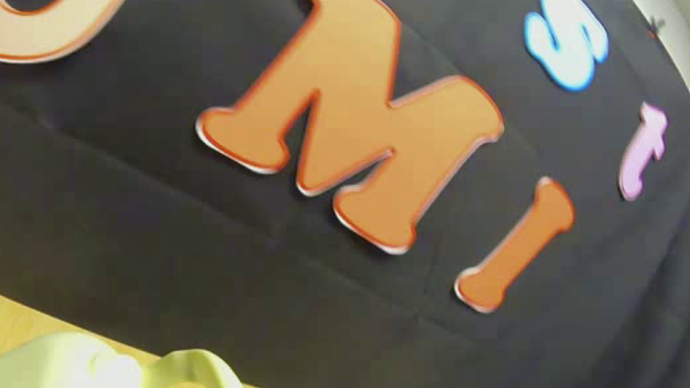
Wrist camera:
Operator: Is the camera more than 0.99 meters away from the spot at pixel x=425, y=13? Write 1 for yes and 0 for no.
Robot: 0
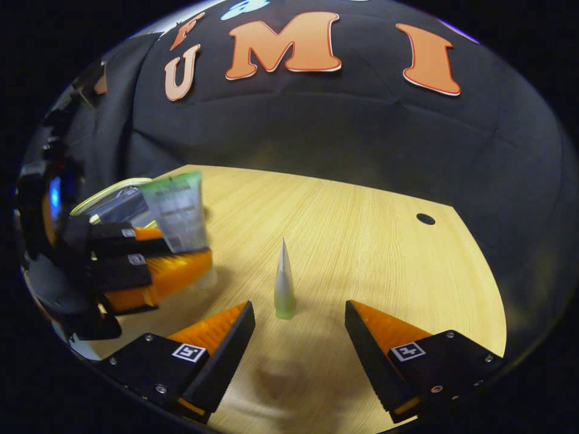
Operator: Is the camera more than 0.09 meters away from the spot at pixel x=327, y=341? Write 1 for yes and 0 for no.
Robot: 1
